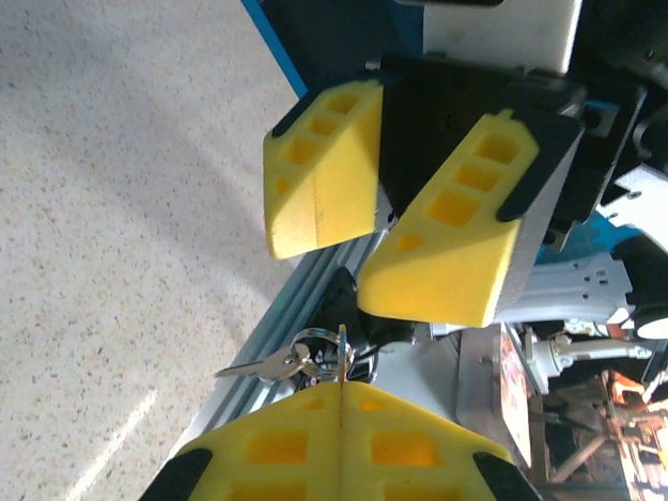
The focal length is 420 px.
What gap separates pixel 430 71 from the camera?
0.464 ft

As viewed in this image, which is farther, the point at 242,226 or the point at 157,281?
the point at 242,226

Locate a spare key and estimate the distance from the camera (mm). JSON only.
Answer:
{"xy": [262, 365], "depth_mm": 424}

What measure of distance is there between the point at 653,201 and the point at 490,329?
72.4cm

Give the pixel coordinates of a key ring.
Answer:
(314, 343)

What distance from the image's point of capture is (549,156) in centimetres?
10.3

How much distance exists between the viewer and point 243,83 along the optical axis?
548 millimetres

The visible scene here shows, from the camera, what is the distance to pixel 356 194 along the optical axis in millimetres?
146

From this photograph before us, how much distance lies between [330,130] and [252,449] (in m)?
0.094

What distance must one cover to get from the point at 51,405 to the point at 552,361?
1.314m

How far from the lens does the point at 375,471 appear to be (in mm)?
58

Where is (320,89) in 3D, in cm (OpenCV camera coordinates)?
(-0.5, -5.5, 14.2)

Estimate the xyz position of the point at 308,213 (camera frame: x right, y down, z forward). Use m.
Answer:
(-0.008, -0.011, 0.126)

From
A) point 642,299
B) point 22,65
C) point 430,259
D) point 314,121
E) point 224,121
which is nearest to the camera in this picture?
point 430,259

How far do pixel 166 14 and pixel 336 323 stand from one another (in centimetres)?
40.9

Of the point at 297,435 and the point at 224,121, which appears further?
the point at 224,121

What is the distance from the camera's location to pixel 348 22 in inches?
24.89

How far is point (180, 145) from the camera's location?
0.430 meters

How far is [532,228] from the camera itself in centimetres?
10.4
